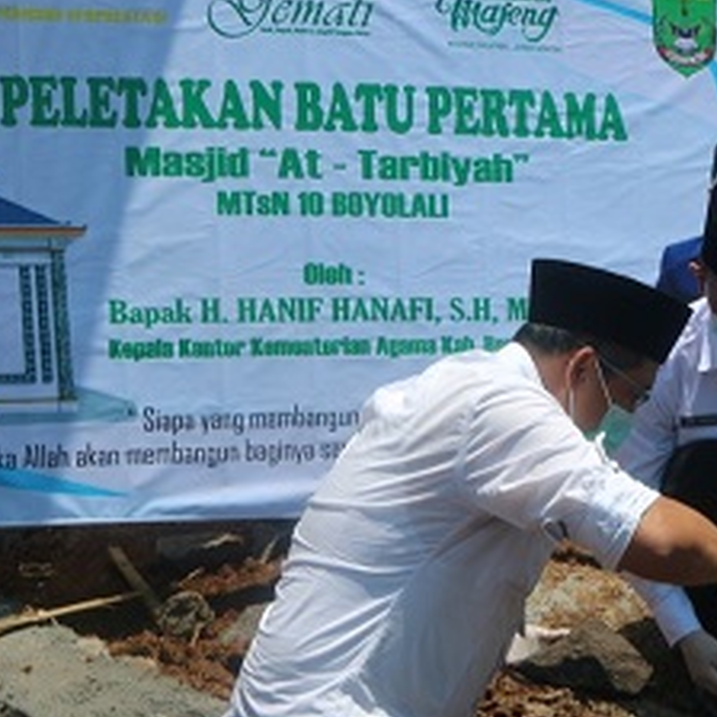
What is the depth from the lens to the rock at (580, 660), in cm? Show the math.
Edges: (513, 643), (653, 672)
Physical span across the view ≈ 38.9 cm
Apparent span = √((653 - 513)² + (672 - 643)²) = 143 px
Focal length ≈ 1650 px
Distance from the camera = focal length × physical span / apparent span = 1650 × 38.9 / 143 = 448.8 cm
